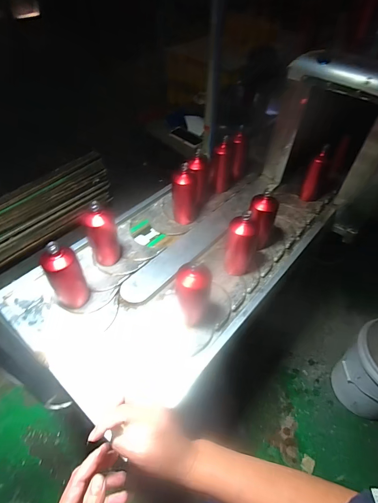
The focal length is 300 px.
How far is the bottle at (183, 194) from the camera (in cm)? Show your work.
Opposite edges: (183, 163), (183, 225)
Actual span ≈ 20.0 cm
Apparent span = 225 - 163 = 62 px
Depth = focal length · actual span / apparent span = 300 · 20.0 / 62 = 96.8 cm
